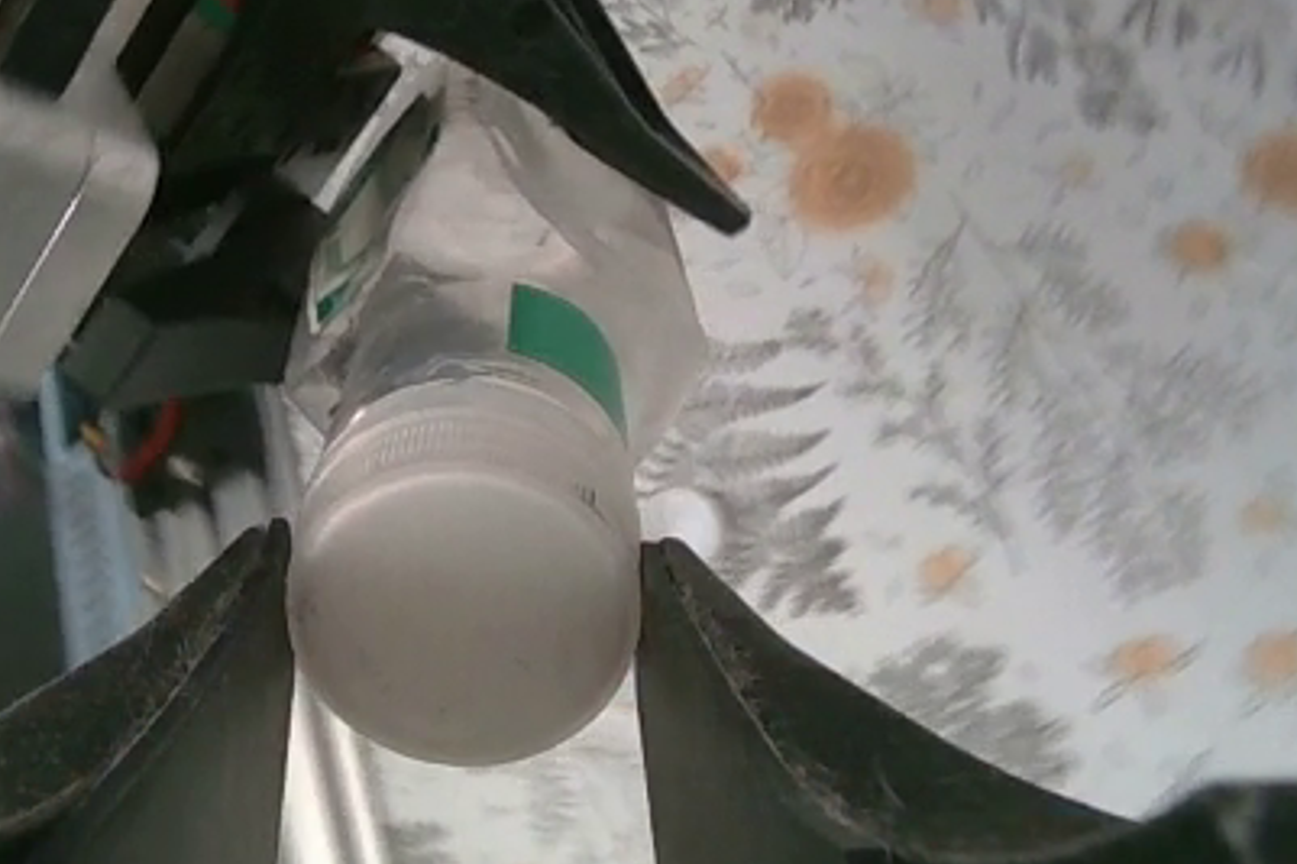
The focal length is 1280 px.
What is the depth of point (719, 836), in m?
0.100
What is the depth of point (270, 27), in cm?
19.5
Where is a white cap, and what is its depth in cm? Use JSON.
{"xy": [460, 580], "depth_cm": 13.5}
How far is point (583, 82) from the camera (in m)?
0.230
